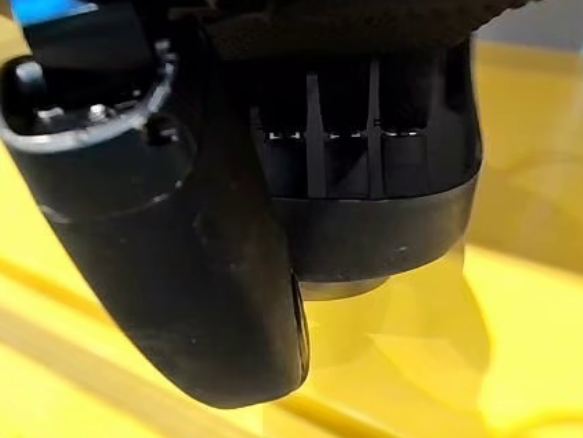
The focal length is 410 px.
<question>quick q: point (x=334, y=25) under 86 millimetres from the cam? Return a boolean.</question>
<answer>true</answer>
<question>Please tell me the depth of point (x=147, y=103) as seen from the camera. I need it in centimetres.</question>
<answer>5.7 centimetres</answer>
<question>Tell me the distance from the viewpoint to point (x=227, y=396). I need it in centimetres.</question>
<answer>8.5 centimetres</answer>
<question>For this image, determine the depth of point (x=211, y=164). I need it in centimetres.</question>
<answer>6.4 centimetres</answer>
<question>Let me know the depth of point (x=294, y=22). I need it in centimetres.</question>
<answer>5.9 centimetres</answer>
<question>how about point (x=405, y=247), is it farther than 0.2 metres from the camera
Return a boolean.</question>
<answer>false</answer>
